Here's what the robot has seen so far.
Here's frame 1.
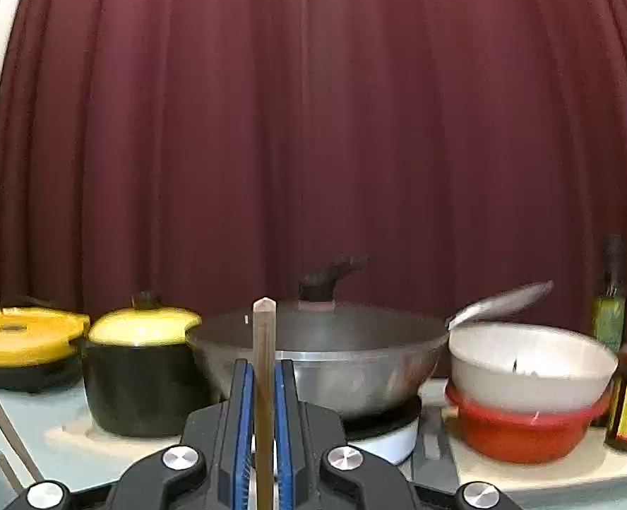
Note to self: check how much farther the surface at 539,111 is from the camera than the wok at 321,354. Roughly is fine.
Roughly 385 mm

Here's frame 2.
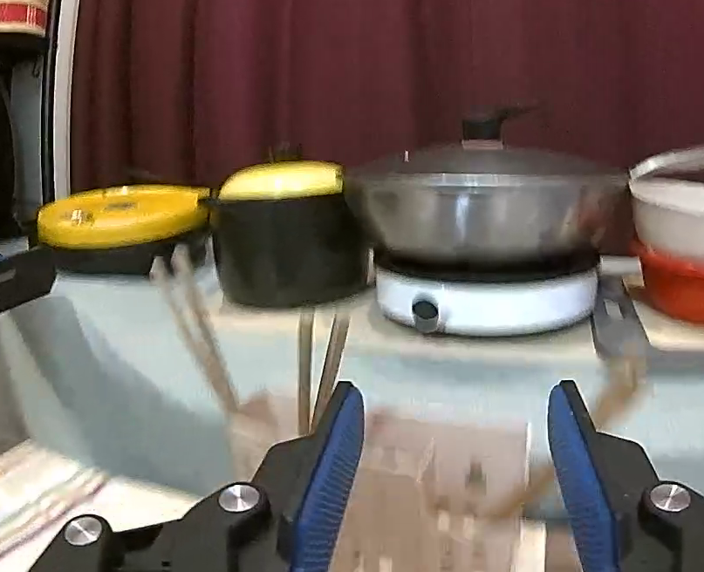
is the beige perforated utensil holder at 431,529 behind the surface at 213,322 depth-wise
Nope

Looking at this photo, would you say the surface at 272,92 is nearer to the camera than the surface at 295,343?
Nope

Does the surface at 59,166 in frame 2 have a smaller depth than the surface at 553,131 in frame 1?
Nope

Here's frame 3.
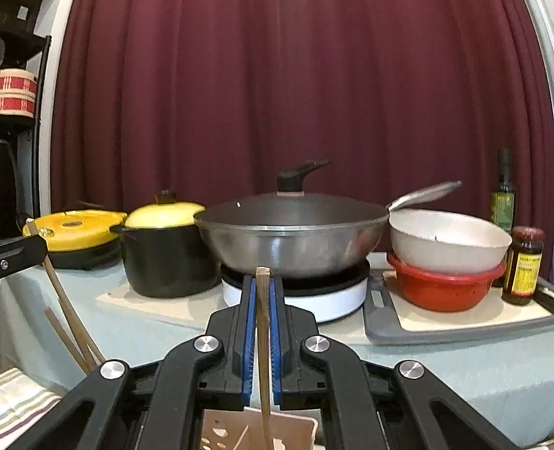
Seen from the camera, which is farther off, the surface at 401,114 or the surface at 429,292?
The surface at 401,114

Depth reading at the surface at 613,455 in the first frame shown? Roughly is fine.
Roughly 396 mm

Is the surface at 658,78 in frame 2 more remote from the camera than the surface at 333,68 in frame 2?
Nope

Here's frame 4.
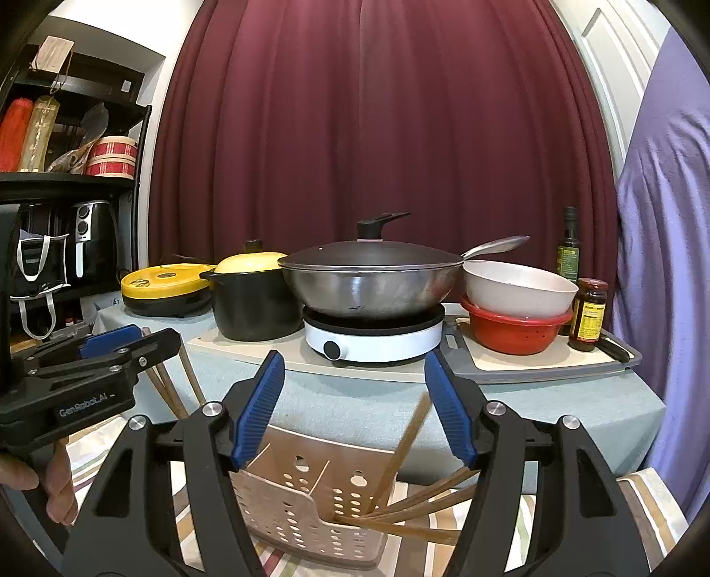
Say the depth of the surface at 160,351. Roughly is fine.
Roughly 136 mm

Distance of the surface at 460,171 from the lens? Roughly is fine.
Roughly 712 mm

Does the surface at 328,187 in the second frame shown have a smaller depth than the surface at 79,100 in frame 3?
Yep

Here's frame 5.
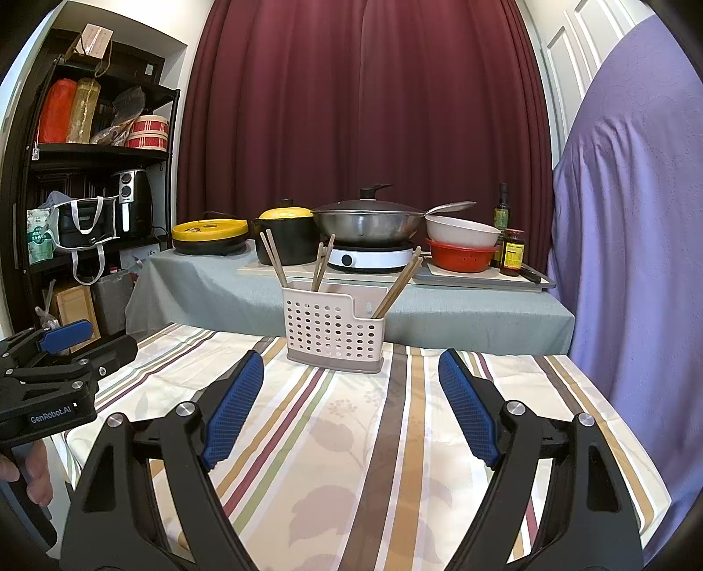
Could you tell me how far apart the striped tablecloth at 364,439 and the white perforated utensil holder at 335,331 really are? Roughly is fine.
Roughly 198 mm

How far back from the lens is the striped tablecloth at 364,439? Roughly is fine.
Roughly 307 mm

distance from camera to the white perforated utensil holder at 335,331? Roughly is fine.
Roughly 458 mm

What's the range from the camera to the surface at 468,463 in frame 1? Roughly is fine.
Roughly 444 mm

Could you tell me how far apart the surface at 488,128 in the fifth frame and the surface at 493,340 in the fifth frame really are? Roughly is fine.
Roughly 860 mm

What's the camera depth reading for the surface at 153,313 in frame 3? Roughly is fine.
Roughly 487 mm

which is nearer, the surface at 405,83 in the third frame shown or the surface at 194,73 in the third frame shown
The surface at 405,83 in the third frame shown

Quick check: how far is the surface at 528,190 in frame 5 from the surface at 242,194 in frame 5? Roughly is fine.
Roughly 1221 mm

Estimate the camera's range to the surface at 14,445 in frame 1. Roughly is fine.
Roughly 180 mm

